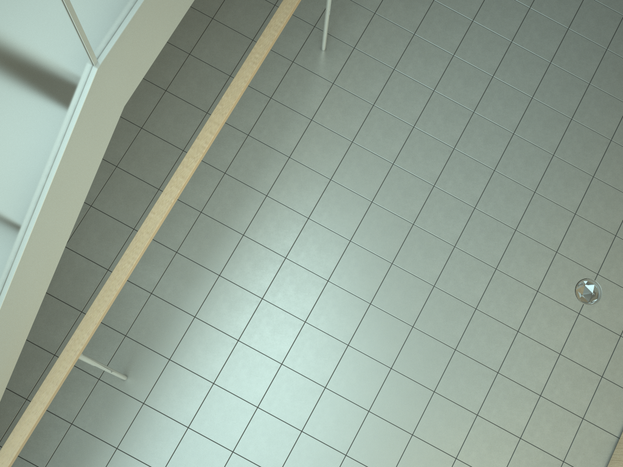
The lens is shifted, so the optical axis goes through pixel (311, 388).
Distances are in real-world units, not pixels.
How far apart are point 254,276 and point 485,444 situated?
6.18 feet

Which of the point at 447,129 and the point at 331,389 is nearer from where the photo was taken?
the point at 331,389

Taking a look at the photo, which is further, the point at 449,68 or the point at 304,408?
the point at 449,68

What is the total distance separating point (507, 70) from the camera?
3.74m

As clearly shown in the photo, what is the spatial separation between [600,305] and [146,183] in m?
3.20

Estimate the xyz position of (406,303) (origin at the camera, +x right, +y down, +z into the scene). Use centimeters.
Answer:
(64, -57, 348)

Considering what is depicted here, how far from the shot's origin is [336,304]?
345cm

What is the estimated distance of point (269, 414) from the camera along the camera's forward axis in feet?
10.9

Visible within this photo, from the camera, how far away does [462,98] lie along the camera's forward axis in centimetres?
370

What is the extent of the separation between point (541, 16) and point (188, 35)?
2.58 meters

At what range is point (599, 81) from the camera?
3.78 metres

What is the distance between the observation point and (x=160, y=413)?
10.8ft

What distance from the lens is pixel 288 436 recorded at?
10.9 ft

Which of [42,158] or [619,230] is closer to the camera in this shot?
[42,158]

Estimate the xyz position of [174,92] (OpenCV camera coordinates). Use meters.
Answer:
(-0.95, -2.04, 3.56)

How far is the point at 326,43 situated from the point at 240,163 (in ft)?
3.63

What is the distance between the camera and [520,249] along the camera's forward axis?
3578 mm

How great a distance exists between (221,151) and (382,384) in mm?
1933

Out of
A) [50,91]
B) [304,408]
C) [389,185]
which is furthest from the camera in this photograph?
[389,185]

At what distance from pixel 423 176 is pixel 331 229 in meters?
0.76

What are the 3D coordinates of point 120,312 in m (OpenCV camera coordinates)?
(-1.24, -0.49, 3.35)

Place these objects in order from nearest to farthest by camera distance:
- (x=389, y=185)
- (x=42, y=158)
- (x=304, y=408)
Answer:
(x=42, y=158), (x=304, y=408), (x=389, y=185)

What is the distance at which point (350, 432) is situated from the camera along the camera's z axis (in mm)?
3343
